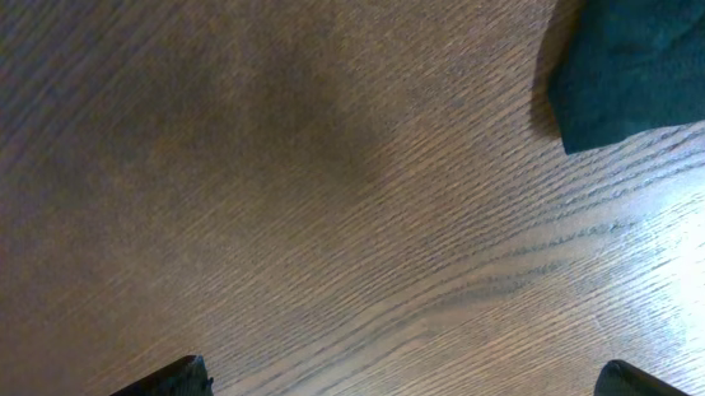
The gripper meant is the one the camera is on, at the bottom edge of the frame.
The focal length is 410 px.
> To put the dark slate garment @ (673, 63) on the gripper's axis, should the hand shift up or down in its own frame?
Up.
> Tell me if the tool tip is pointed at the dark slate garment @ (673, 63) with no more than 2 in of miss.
No.
